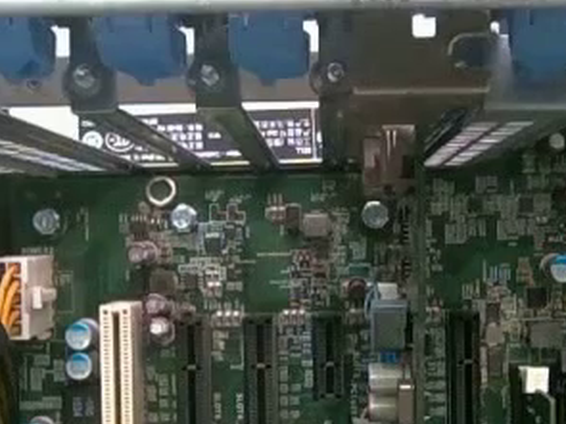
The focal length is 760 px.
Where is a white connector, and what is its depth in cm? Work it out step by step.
Pixel: (35, 269)
Endpoints: (21, 256), (21, 338)
Size in pixels = 338 − 256 = 82 px
Real size ≈ 2.3 cm
Depth = focal length × real size ÷ size in pixels = 760 × 2.3 ÷ 82 = 21.3 cm
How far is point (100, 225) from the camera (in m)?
0.229
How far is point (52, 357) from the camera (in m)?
0.228
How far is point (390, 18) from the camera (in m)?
0.122
